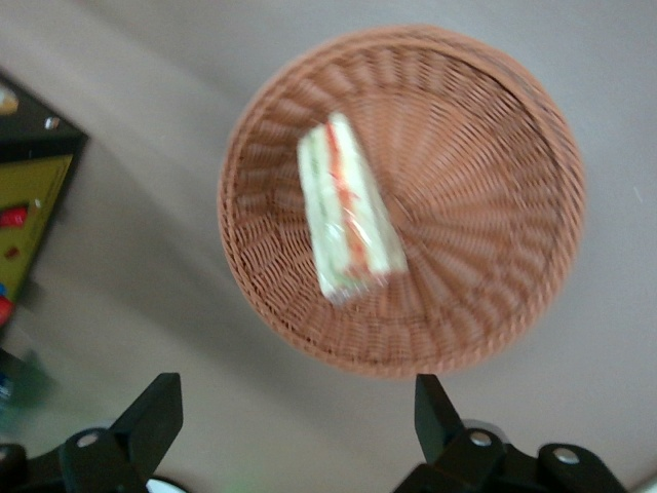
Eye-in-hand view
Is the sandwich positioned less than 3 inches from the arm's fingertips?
no
